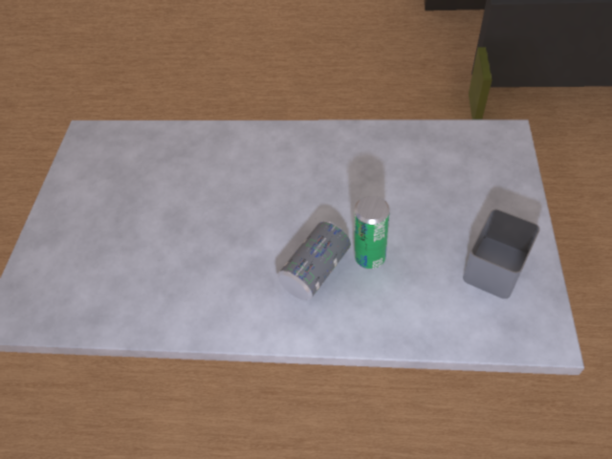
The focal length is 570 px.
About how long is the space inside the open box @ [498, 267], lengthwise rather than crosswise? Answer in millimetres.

98 mm

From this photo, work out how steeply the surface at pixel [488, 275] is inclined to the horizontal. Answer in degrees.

90°

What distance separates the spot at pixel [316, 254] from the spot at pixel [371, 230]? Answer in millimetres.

97 mm

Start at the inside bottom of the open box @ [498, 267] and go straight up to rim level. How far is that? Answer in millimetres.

76 mm

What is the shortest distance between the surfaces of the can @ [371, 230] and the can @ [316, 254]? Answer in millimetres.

6 mm

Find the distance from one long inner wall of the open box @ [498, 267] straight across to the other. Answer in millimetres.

75 mm

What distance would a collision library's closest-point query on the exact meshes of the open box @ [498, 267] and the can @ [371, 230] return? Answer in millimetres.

127 mm

